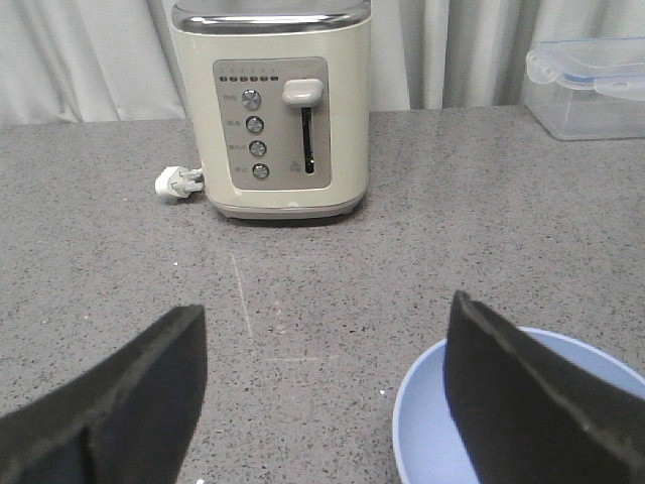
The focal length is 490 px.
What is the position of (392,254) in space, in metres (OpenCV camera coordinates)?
(0.057, 0.029, 0.410)

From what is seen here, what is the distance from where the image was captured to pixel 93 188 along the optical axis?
1.699 ft

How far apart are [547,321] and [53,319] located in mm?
355

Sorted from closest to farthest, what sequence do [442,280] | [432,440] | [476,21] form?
[432,440] → [442,280] → [476,21]

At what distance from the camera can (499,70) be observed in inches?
25.22

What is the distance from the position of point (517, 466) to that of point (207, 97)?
0.339 metres

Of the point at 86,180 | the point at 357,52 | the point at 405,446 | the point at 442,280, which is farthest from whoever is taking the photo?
the point at 86,180

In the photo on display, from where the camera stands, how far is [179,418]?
92 mm

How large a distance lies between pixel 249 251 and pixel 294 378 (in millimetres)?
136

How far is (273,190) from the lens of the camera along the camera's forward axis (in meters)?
0.415

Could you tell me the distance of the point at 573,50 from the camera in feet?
1.884

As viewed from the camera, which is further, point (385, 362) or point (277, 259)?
point (277, 259)

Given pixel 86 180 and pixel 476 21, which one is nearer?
pixel 86 180

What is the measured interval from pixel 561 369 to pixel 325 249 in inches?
13.43

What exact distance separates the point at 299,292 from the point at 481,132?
0.329m

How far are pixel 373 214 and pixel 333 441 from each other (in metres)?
0.223

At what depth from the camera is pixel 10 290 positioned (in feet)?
1.294

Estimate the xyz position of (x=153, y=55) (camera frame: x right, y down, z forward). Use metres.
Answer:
(-0.206, -0.199, 0.604)

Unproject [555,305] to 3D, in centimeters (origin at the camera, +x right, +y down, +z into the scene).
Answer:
(16.7, 6.1, 35.7)

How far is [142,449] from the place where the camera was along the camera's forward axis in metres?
0.079

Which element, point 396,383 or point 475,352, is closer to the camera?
point 475,352

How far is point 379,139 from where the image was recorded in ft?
1.902

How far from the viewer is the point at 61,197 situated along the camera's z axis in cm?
50.6
